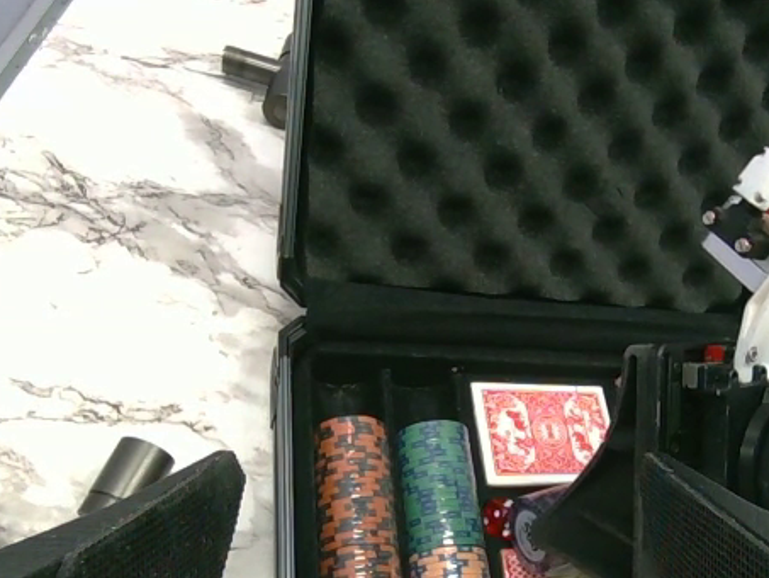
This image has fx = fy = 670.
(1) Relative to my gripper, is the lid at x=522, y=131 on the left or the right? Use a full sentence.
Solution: Relative to the gripper, the lid at x=522, y=131 is on the right.
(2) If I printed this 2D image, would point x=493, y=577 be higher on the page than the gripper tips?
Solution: No.
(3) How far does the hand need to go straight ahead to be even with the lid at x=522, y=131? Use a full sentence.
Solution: In the gripper's forward direction, the gap from the tips to the lid at x=522, y=131 measures 26.7 centimetres.
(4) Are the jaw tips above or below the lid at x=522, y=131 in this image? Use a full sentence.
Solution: The jaw tips appear below the lid at x=522, y=131 in the image.
